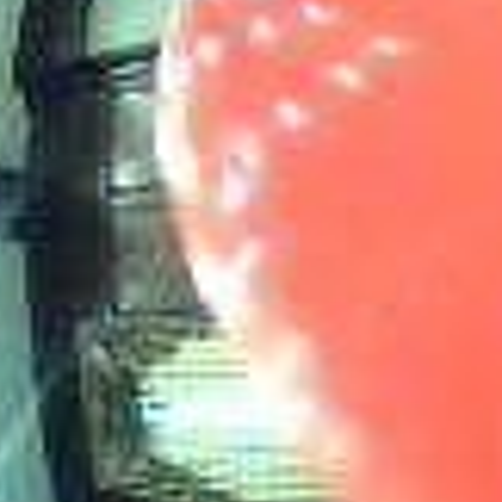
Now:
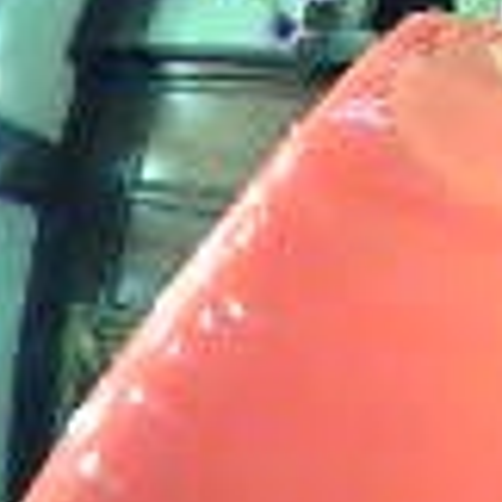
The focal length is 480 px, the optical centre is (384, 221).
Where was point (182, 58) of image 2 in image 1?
[127, 59]
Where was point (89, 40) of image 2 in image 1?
[34, 64]
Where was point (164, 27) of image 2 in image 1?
[103, 34]
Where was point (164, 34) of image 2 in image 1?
[104, 40]
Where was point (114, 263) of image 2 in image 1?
[110, 273]
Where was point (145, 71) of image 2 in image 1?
[94, 80]
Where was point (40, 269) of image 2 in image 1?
[39, 298]
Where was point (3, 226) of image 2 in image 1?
out of view
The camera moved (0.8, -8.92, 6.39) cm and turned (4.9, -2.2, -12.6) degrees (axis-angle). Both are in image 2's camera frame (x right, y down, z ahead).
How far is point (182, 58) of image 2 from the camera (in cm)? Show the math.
In image 1: (127, 59)
Lens distortion: too large to triangulate
Depth by eye ≈ 334.0 cm
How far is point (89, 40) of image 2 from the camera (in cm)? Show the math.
In image 1: (34, 64)
Lens distortion: too large to triangulate
Depth by eye ≈ 332.0 cm
